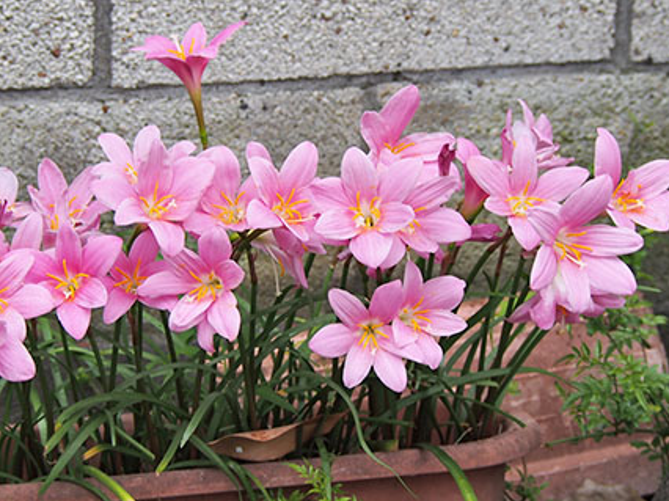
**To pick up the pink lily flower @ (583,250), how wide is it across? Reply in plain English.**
Roughly 78 millimeters.

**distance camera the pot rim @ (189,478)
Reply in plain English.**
The camera is 988 millimeters from the pot rim @ (189,478).

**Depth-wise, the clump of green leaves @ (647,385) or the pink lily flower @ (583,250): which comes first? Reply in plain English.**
Going with the pink lily flower.

